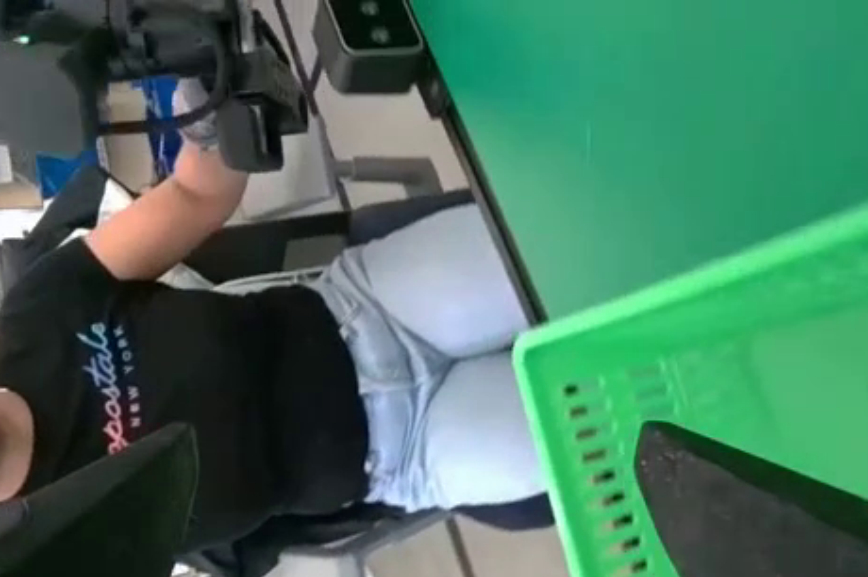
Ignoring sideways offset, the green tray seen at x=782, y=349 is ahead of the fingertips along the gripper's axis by 65 mm.
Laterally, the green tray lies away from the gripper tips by 111 mm to the right.
